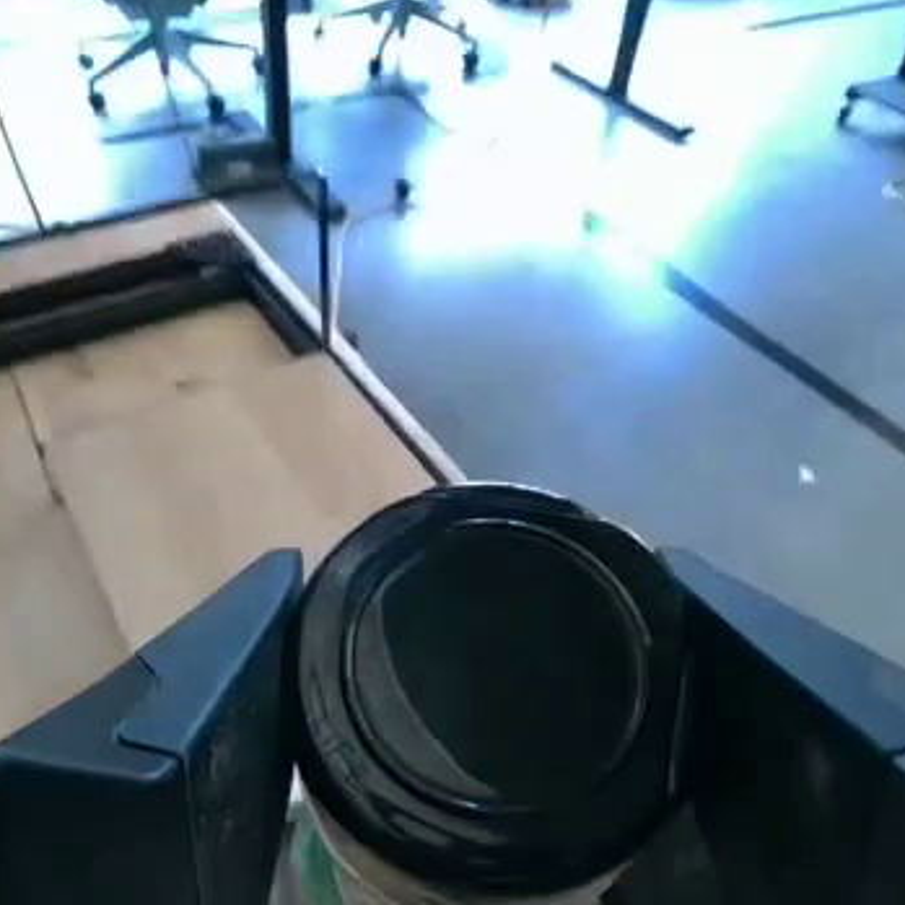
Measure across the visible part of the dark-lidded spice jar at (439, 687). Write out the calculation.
True size ≈ 3.9 cm
Edge pixels: (296, 682), (682, 696)
Size in pixels = √((682 - 296)² + (696 - 682)²) = 386 px
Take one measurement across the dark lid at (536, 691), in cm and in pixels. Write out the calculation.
True size ≈ 3.9 cm
Edge pixels: (299, 691), (683, 691)
Size in pixels = 683 - 299 = 384 px
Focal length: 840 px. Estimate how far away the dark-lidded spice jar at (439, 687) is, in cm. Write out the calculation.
Distance = focal length · true size / size in pixels = 840 · 3.9 / 386 = 8.5 cm
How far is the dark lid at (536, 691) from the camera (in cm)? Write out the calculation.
Distance = focal length · true size / size in pixels = 840 · 3.9 / 384 = 8.5 cm
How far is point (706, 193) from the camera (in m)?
2.600
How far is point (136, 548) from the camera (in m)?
0.461
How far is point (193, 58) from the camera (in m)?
2.913
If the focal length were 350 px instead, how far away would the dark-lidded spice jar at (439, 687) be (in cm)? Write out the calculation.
Distance = focal length · true size / size in pixels = 350 · 3.9 / 386 = 3.5 cm
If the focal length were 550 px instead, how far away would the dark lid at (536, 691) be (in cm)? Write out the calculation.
Distance = focal length · true size / size in pixels = 550 · 3.9 / 384 = 5.6 cm
